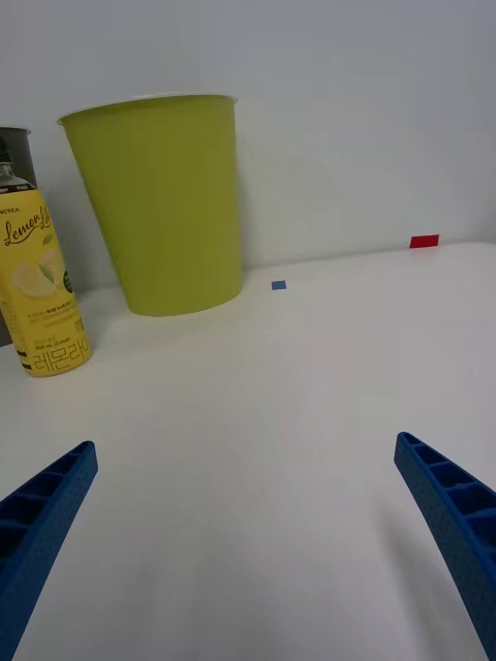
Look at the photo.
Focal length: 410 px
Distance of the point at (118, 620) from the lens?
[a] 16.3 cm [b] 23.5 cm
a
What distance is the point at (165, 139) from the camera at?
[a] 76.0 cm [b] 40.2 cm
b
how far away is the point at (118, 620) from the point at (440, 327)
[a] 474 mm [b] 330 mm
b
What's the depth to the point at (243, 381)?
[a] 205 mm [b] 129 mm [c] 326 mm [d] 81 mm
c
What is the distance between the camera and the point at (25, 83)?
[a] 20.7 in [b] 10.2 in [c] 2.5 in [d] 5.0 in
a
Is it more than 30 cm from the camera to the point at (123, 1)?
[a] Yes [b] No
a
